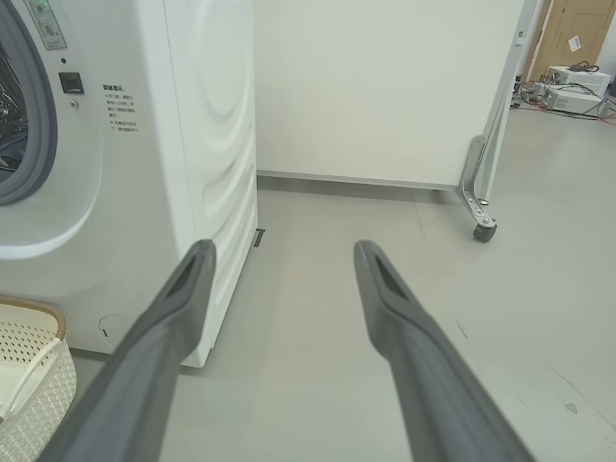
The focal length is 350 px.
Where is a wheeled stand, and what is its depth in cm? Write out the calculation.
Position in the image: (484, 232)
Edges: (469, 148), (480, 241)
Size in pixels = √((480 − 469)² + (241 − 148)²) = 94 px
Actual size ≈ 26.9 cm
Distance from the camera = focal length × actual size ÷ size in pixels = 350 × 26.9 ÷ 94 = 100.2 cm
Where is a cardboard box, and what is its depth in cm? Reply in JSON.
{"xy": [580, 6], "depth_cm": 242.3}
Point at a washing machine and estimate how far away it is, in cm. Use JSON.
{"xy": [66, 68], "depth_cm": 35.5}
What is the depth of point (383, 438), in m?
0.526
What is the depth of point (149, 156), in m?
0.376
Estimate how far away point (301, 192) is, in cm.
119.3
